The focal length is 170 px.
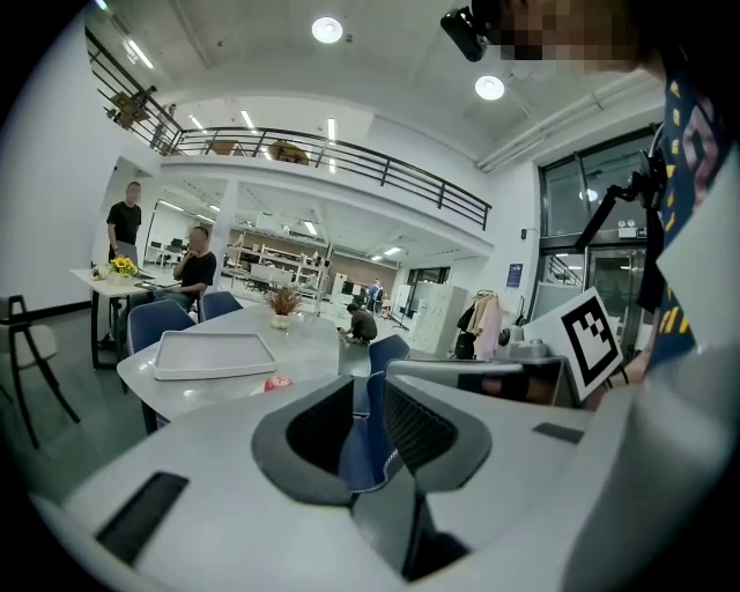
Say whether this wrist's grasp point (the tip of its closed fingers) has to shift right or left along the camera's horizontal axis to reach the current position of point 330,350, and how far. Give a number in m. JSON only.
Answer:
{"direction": "left", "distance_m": 0.196}

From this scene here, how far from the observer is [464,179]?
3349 mm

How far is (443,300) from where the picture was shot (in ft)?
13.349

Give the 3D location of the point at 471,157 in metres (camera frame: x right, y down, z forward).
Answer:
(2.545, -3.383, 3.320)

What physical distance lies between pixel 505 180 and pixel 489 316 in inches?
125.09

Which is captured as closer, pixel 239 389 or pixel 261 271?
pixel 239 389

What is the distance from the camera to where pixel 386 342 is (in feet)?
3.634

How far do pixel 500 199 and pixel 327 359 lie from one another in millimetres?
4702

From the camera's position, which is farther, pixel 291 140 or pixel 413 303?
pixel 413 303

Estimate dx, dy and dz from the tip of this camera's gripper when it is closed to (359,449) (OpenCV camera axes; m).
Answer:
(-0.050, 0.644, 0.521)

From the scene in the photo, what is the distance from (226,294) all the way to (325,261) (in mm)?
1959

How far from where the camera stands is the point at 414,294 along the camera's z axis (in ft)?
18.484

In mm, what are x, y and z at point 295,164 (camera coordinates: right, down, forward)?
(-1231, -2182, 2432)

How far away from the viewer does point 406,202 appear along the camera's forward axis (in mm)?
2863

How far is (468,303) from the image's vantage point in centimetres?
373.7

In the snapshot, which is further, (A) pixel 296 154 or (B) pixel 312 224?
(B) pixel 312 224

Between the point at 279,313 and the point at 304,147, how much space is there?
11.998ft

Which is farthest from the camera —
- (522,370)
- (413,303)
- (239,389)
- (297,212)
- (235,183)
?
(413,303)

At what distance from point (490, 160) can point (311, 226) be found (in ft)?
15.656

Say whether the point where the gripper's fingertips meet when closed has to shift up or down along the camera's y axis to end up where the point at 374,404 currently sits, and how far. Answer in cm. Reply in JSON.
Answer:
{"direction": "down", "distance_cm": 47.9}

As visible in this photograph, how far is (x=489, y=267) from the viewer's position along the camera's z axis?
3.330 m

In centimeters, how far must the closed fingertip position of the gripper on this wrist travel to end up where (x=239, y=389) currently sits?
50.1

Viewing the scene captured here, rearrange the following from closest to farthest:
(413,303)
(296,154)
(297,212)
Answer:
1. (296,154)
2. (297,212)
3. (413,303)

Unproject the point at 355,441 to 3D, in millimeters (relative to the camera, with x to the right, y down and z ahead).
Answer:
(-60, 685, 670)

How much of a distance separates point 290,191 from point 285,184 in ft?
0.512

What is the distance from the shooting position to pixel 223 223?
2401mm

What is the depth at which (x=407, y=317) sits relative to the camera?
18.424ft
